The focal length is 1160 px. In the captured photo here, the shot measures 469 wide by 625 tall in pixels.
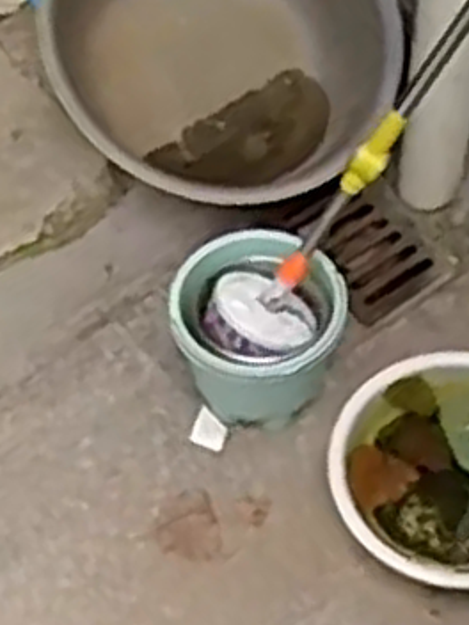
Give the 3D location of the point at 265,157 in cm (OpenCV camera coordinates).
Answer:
(5.2, -25.6, 200.5)

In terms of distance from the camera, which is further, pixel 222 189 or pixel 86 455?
pixel 222 189

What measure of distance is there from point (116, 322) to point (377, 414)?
1.526ft

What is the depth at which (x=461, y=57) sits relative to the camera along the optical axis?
182.0 cm

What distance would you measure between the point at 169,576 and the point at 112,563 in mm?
86

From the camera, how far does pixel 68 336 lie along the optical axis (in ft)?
6.182

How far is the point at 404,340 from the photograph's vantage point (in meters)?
1.880

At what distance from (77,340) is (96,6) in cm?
57.3

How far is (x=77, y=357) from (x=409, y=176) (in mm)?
626

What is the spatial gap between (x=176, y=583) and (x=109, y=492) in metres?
0.181

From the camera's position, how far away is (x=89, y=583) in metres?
1.631

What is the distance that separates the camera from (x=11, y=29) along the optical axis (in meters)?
2.211

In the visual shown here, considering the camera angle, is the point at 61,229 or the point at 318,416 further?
the point at 61,229

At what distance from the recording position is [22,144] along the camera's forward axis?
210.8cm

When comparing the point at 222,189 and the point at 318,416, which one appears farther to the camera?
the point at 222,189

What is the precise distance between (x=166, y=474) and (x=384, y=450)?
1.083ft

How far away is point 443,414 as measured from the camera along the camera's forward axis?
1.703m

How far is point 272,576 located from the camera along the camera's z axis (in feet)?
5.327

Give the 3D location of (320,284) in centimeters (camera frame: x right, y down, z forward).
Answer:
(12.5, -3.8, 170.4)

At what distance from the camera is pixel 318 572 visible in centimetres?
161.9

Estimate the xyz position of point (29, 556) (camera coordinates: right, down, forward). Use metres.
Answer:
(-0.299, 0.354, 1.658)
